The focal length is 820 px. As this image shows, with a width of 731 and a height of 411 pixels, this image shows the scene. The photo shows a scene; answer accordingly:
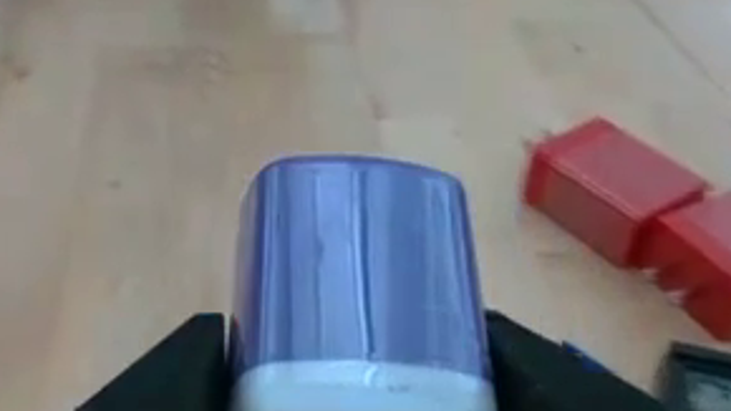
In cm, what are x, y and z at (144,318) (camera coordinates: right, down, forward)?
(-8.1, 4.2, 29.2)

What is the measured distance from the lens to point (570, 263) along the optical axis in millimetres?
334

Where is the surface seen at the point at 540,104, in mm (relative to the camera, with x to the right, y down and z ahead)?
(86, -50, 423)

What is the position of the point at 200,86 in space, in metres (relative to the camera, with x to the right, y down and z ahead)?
(-0.086, -0.061, 0.413)

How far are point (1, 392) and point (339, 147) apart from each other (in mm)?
187

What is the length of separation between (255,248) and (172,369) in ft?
0.058

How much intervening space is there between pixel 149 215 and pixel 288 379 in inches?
10.46

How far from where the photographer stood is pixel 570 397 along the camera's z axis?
0.082m

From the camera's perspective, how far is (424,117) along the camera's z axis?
0.407 metres

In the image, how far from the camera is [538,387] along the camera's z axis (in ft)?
0.276

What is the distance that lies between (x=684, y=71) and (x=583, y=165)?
155 millimetres

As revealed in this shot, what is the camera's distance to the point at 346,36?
18.33 inches

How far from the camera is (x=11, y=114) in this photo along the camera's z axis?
0.384 meters

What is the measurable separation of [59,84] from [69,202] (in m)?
0.097

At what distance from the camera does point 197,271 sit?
1.026ft

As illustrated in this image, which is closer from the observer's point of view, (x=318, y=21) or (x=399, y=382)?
(x=399, y=382)

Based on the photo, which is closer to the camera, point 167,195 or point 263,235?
point 263,235

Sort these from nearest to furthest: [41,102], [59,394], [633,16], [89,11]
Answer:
1. [59,394]
2. [41,102]
3. [89,11]
4. [633,16]

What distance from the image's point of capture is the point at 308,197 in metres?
0.095

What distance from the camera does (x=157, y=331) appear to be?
0.287 metres

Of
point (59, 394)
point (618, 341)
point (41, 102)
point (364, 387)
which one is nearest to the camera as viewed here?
point (364, 387)

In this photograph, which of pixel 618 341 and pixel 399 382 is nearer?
pixel 399 382

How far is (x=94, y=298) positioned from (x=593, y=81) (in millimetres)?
281
